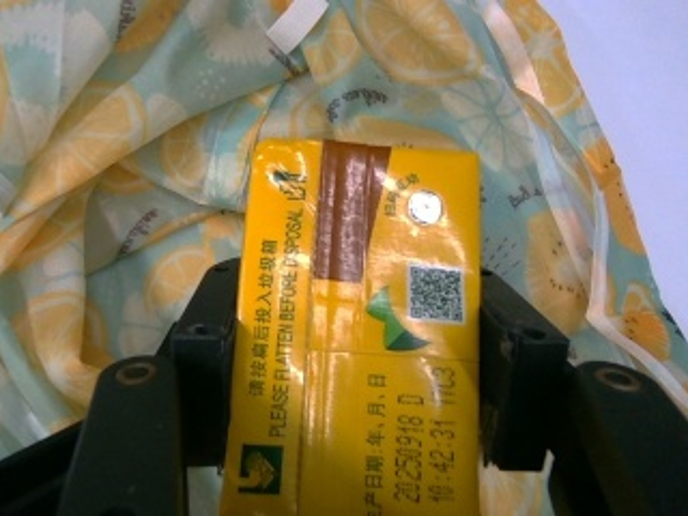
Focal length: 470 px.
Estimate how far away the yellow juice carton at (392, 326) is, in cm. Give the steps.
Physical span ~ 3.9 cm
Endpoints: (239, 326), (476, 326)
Span in pixels = 476 - 239 = 237 px
Depth = focal length * physical span / span in pixels = 470 * 3.9 / 237 = 7.7 cm
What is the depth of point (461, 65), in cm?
15.9
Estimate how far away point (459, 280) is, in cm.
7.8
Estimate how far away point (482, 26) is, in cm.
16.0
